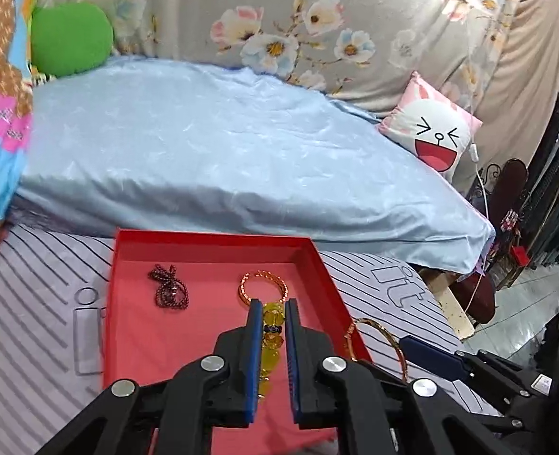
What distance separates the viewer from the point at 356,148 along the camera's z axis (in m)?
0.819

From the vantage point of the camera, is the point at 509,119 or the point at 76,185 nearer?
the point at 76,185

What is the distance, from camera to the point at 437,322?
1.313ft

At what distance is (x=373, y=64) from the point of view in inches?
41.99

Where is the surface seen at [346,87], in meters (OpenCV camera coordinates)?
(0.296, -0.611, 1.153)

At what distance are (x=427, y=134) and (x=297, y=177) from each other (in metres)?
0.779

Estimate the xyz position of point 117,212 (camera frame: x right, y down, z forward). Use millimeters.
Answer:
(-242, -23, 391)

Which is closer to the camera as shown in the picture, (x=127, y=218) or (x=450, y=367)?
(x=450, y=367)

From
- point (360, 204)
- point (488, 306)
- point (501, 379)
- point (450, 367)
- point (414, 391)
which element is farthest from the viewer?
point (488, 306)

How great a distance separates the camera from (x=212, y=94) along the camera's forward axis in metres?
0.785

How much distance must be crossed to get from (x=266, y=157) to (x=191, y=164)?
0.160 meters

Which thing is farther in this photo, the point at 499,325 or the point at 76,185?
the point at 499,325

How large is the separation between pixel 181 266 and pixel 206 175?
0.167 meters

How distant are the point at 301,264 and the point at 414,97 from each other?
1.038 metres

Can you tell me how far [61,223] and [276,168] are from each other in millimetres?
393

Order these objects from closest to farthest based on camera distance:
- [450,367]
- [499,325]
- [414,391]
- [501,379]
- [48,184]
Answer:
[414,391] < [501,379] < [450,367] < [48,184] < [499,325]

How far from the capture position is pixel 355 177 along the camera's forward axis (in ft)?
2.110

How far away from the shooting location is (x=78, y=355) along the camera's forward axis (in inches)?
8.25

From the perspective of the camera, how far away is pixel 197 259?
34.6 centimetres

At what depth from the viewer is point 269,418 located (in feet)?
0.752

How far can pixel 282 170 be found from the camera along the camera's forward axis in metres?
0.541

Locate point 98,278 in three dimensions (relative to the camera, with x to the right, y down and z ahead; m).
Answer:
(-0.205, 0.057, 0.283)

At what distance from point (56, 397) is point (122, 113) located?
546 mm
